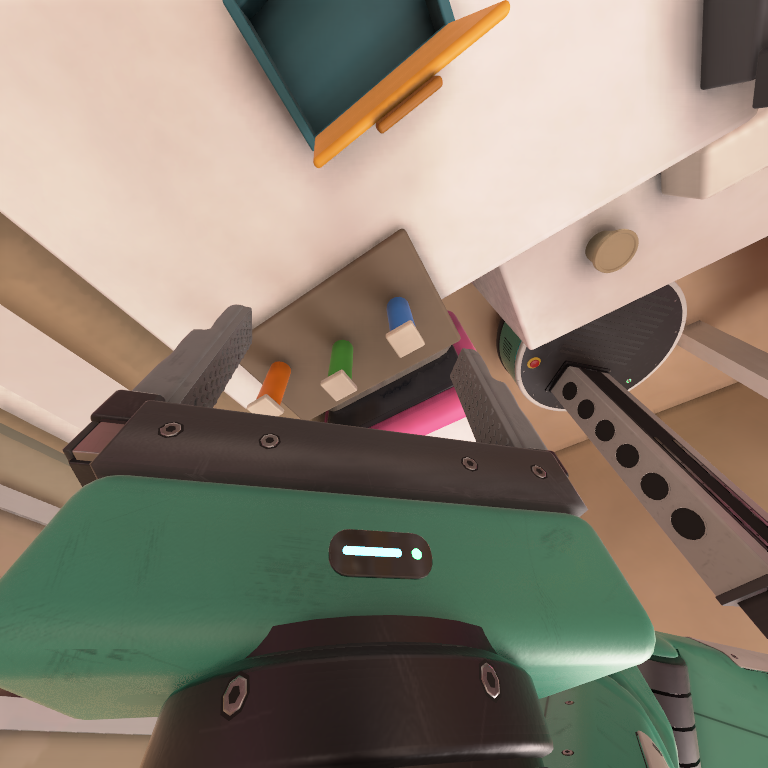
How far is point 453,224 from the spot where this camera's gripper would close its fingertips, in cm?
25.2

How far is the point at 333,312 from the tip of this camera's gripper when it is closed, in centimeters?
23.2

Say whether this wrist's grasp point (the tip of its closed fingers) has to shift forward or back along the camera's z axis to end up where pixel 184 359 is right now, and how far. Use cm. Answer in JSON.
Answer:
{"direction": "back", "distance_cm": 5.9}

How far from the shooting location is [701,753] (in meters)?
0.236

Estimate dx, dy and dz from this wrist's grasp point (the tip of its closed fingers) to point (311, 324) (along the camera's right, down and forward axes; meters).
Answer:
(-0.080, -0.055, 0.223)

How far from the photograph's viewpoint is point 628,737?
13.1 cm

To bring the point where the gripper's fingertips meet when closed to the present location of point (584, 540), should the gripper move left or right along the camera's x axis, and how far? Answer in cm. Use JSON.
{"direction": "right", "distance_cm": 5.8}

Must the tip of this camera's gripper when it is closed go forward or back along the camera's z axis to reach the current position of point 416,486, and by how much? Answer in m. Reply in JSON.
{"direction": "back", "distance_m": 0.094}

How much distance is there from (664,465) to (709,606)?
92.3cm

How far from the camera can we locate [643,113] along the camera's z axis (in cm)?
28.9

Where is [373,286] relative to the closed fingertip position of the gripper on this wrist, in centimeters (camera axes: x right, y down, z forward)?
(0.0, -9.6, 19.8)

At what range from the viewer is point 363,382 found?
0.447m

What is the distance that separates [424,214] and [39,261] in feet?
1.546

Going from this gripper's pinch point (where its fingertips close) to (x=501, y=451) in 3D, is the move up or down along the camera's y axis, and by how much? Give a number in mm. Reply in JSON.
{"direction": "down", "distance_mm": 41}

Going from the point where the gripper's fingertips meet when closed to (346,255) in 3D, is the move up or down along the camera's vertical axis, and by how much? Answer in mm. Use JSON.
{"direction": "up", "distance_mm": 129}

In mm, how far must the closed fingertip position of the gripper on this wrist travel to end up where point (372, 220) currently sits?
231

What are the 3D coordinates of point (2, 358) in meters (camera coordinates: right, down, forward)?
(-0.352, -0.024, 0.277)

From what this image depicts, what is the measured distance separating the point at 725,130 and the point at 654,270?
0.385 m

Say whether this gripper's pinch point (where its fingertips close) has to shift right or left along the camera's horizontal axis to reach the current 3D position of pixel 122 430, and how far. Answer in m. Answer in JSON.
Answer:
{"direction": "left", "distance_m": 0.042}

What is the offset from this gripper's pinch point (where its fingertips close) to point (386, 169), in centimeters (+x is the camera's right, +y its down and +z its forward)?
(1.5, -19.5, 14.1)
